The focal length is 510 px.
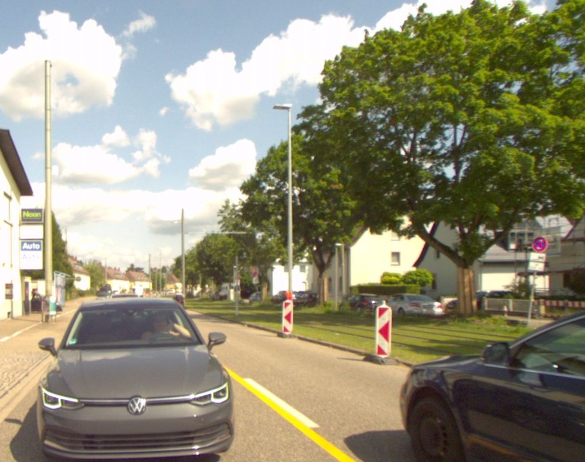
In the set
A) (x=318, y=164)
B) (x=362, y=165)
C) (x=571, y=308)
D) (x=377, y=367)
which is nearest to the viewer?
(x=377, y=367)

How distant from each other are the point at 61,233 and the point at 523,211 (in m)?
57.4

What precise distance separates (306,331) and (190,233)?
33854 mm

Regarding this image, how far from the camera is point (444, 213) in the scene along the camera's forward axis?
24695mm

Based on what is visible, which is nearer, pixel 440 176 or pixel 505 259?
pixel 440 176

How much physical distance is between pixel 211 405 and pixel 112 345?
10.6ft

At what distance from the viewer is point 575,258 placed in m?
41.0

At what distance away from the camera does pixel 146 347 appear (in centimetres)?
590

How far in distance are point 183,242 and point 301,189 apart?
48.9 ft

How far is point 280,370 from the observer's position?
10.5 meters

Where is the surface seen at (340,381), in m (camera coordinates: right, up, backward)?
(0.74, -2.66, -9.56)

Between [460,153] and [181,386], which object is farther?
[460,153]

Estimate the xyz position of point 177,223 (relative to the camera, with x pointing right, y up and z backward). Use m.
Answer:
(-11.85, 0.94, -52.50)

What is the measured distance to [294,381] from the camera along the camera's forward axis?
369 inches

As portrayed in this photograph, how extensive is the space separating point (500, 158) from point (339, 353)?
527 inches

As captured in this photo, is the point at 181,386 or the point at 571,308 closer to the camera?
the point at 181,386

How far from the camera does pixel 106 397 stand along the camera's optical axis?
3.82m

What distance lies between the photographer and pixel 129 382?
4.16 meters

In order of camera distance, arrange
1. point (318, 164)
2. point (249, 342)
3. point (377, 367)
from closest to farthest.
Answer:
point (377, 367)
point (249, 342)
point (318, 164)

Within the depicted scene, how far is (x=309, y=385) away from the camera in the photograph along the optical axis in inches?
356

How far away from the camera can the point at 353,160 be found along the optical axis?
26.4 meters

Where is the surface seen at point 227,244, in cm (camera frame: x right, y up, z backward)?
(-925, -177, -7166)

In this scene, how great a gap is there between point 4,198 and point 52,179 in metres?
2.64
